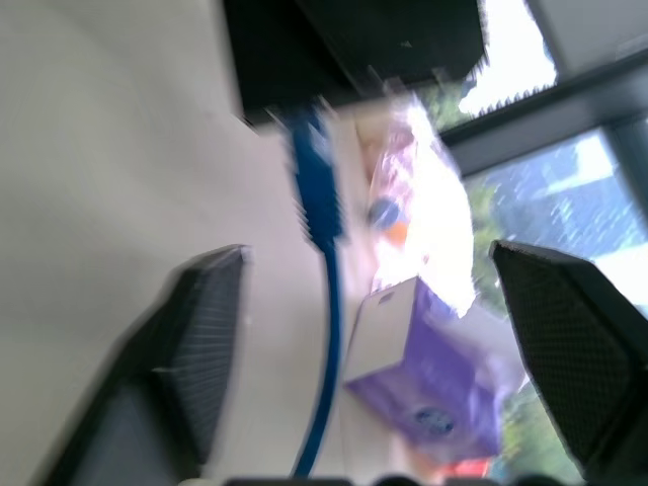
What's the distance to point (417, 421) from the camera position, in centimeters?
33.0 centimeters
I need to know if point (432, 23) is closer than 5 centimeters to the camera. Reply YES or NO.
NO
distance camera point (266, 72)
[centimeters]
9.7 centimeters
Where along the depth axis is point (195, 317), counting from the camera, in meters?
0.067 meters
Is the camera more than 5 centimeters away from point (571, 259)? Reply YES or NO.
YES
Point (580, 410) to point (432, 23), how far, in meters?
0.085 meters
